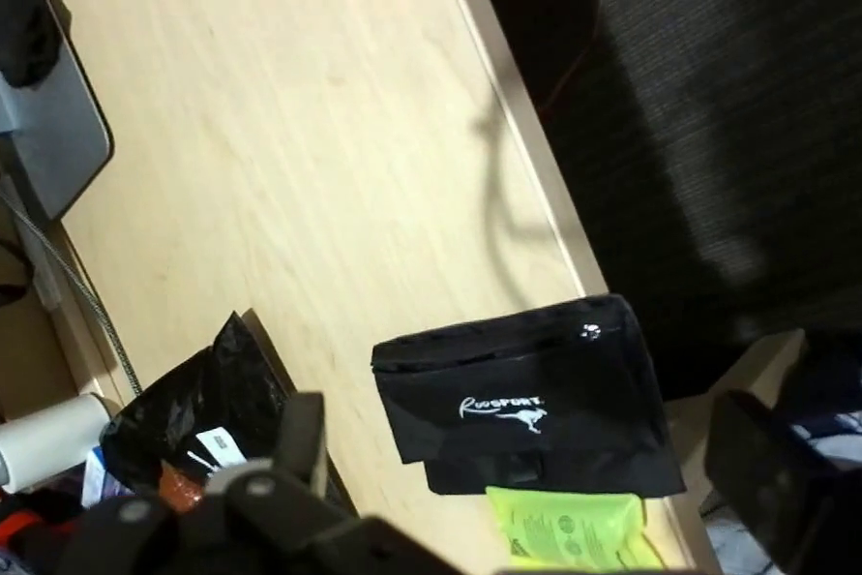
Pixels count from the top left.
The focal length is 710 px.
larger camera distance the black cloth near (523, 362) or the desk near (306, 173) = desk
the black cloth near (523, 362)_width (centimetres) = 10
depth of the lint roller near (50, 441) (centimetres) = 69
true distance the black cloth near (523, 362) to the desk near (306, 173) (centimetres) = 20
